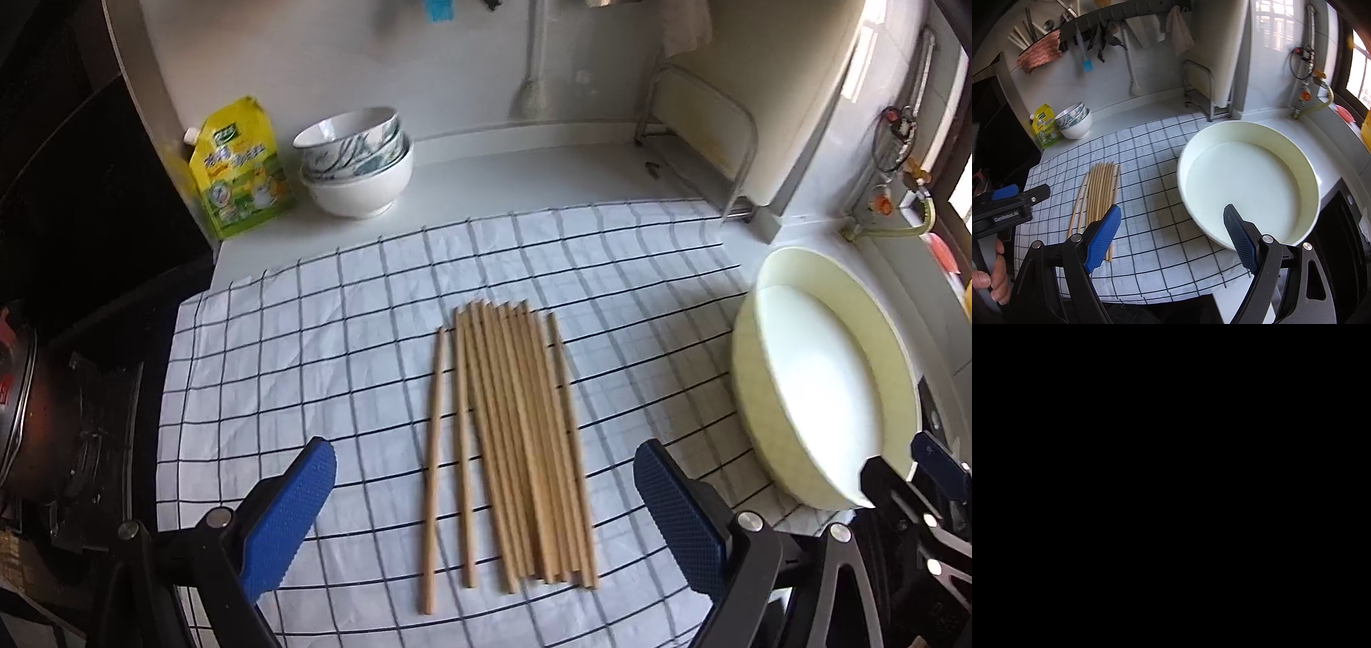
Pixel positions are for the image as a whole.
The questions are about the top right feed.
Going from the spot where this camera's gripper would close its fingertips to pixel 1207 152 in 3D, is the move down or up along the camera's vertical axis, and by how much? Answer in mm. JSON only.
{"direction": "up", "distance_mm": 75}

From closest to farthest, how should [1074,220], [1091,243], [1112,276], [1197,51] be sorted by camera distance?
[1091,243] < [1112,276] < [1074,220] < [1197,51]

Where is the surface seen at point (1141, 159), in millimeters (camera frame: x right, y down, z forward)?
(-77, -26, 386)

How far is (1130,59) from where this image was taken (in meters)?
0.42

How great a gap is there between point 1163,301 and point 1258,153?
14.61 inches

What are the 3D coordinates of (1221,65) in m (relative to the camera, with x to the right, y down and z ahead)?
(0.124, -0.263, 0.304)

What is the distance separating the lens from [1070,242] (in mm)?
63

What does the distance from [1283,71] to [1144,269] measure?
2.113 feet

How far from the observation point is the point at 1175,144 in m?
0.41

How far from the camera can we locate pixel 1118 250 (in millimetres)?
252

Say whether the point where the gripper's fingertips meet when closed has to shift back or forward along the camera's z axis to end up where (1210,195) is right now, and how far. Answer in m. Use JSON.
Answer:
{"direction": "forward", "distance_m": 0.150}

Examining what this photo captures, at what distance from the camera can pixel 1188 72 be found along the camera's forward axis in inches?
18.90

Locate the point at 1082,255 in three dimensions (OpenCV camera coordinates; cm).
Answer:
(-4.7, 4.5, 6.1)

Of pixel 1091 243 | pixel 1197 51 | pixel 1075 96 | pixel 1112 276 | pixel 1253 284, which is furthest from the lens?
pixel 1075 96

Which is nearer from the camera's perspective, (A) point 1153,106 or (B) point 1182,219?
(B) point 1182,219

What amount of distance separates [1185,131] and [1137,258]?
35.0 cm

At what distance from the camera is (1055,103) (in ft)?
1.41

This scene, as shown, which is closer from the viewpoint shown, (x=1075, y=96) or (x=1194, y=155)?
(x=1194, y=155)

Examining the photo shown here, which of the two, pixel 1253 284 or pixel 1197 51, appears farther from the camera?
pixel 1197 51

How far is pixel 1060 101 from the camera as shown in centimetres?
43.8

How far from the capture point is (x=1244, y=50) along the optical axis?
0.27 metres

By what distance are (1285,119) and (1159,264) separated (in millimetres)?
628

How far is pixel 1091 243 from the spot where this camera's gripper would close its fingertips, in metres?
0.08

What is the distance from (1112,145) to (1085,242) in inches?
15.78

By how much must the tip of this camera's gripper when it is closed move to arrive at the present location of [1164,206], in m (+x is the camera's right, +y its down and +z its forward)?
(-0.017, 0.036, 0.174)

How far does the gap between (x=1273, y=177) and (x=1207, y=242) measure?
0.648ft

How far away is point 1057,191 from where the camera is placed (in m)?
0.35
